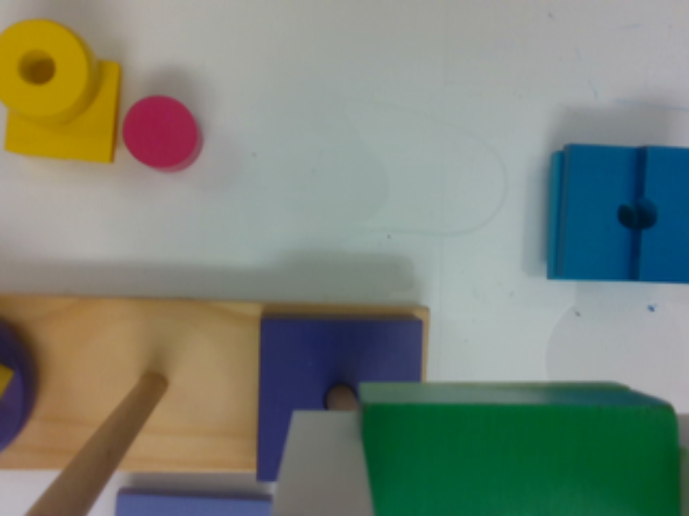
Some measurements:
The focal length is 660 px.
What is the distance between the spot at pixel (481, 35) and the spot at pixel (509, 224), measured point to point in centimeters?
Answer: distance from the spot at pixel (481, 35) to the spot at pixel (509, 224) is roughly 10 cm
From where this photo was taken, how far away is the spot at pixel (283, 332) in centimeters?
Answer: The photo places the spot at pixel (283, 332) at a depth of 32 cm.
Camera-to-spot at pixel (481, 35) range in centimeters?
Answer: In this image, the depth of the spot at pixel (481, 35) is roughly 36 cm.
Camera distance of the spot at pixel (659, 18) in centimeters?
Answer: In this image, the depth of the spot at pixel (659, 18) is roughly 37 cm.
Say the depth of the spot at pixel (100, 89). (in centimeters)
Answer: Seen from the camera, the spot at pixel (100, 89) lies at a depth of 32 cm.
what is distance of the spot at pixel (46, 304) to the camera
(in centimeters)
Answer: The distance from the camera to the spot at pixel (46, 304) comes out to 32 cm.
